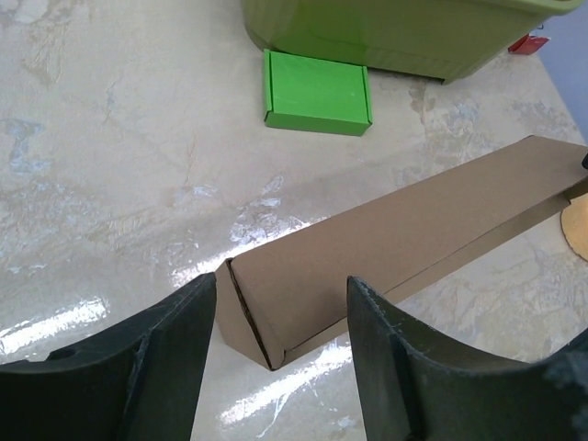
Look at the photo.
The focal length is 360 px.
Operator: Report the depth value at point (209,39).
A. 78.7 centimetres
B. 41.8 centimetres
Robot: B.
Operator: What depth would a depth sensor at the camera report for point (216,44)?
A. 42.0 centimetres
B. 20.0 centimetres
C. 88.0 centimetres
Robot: A.
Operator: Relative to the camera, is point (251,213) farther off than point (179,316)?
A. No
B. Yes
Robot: B.
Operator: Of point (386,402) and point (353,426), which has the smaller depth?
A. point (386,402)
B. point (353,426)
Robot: A.
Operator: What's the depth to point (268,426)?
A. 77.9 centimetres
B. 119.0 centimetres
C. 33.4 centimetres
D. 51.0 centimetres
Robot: C.
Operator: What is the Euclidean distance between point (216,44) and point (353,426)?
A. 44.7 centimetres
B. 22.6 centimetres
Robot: A.
